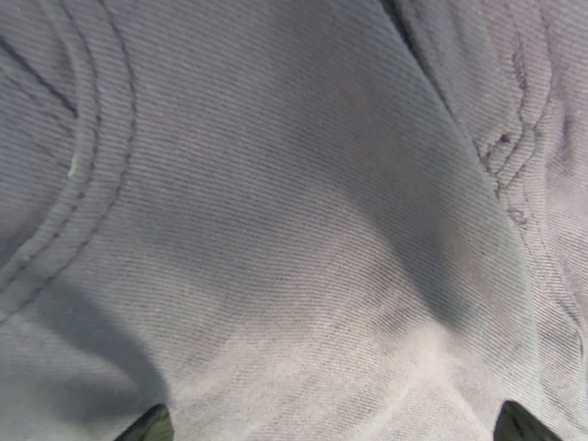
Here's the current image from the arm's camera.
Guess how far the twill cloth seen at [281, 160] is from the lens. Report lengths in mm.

That's 93 mm.

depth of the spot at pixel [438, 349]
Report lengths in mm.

131 mm from the camera.

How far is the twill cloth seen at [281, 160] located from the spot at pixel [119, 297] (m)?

Approximately 0.05 m.

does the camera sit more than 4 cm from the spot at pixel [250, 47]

Yes.

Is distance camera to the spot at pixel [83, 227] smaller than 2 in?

No.

